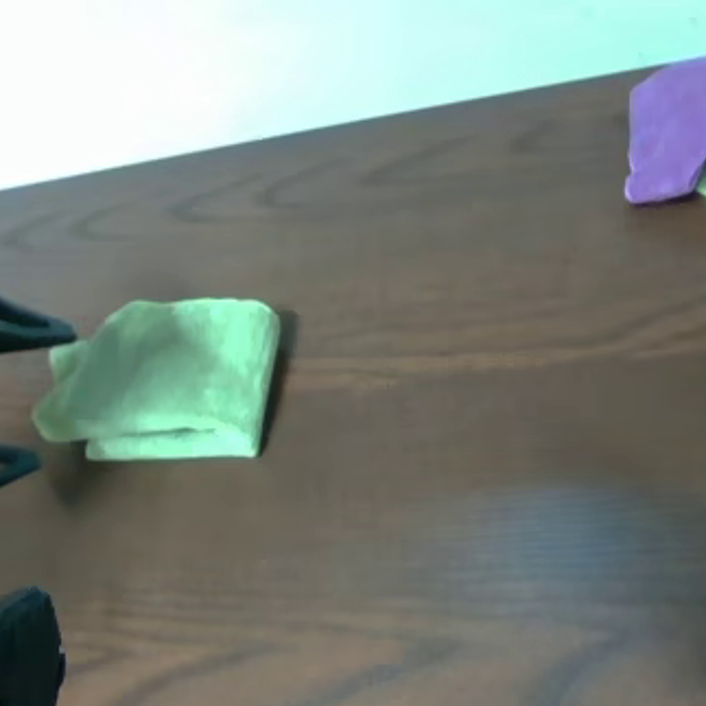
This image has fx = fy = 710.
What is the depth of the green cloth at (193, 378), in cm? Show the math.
Real size ~ 15.2 cm
Edges: (56, 383), (270, 376)
Size in the image = sqrt((270 - 56)**2 + (383 - 376)**2) = 214 px
Depth = focal length * real size / size in the image = 710 * 15.2 / 214 = 50.4 cm
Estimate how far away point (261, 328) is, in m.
0.504
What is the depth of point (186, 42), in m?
0.682
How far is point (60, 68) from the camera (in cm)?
71.1
